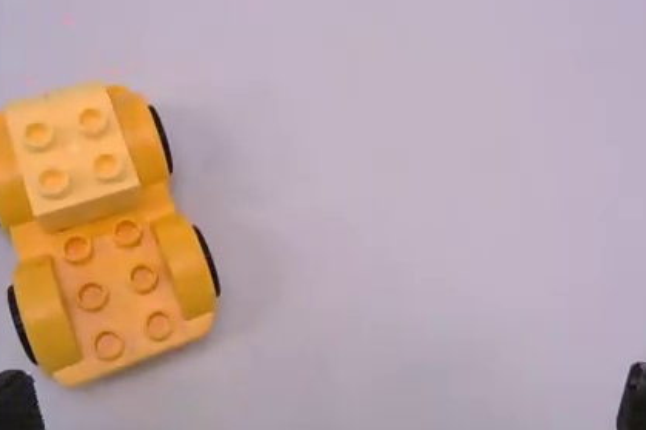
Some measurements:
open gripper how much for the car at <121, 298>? approximately 5.1 cm
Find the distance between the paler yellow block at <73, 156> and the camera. approximately 18.3 cm
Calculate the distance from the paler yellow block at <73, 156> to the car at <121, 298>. approximately 4.6 cm
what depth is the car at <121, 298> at approximately 18.9 cm
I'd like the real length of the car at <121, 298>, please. approximately 8.8 cm
